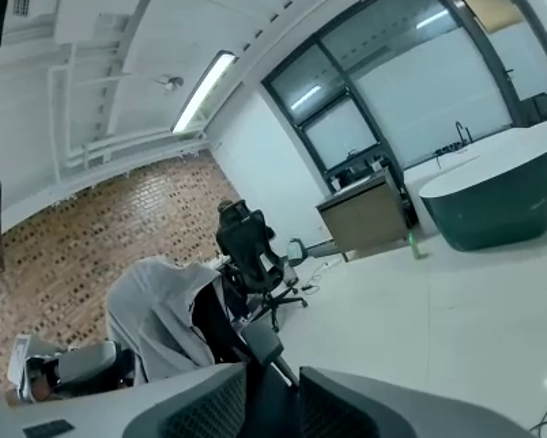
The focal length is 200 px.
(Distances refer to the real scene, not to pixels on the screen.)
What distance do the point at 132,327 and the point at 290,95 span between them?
320.7 centimetres

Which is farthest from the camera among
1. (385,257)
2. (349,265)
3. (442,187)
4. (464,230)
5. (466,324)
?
(349,265)

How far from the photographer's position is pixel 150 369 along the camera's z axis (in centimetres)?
55.9

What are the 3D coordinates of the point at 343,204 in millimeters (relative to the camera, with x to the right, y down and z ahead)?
(698, -158, 2036)

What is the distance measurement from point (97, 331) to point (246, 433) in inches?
81.01

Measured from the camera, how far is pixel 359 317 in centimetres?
130.6

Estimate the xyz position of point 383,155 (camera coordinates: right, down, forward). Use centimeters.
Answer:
(137.8, -85.4, 249.0)

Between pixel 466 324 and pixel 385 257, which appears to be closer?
pixel 466 324

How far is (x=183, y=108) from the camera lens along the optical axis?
2191 millimetres

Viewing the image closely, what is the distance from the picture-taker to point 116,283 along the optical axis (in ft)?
2.256

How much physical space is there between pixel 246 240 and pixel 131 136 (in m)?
1.986

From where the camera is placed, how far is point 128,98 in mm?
1876

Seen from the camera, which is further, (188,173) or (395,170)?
(188,173)

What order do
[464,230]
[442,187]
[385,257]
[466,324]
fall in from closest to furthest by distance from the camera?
[466,324]
[464,230]
[442,187]
[385,257]

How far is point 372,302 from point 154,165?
3.118m

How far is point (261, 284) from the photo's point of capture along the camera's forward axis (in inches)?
67.26

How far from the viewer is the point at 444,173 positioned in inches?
59.80

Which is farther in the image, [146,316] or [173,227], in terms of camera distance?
[173,227]

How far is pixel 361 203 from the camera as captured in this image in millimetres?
1931

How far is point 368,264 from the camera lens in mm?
1946

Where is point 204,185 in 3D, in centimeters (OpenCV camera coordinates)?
(-106.8, -54.3, 321.1)

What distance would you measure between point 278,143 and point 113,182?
2.170m

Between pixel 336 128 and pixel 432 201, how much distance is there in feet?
5.802
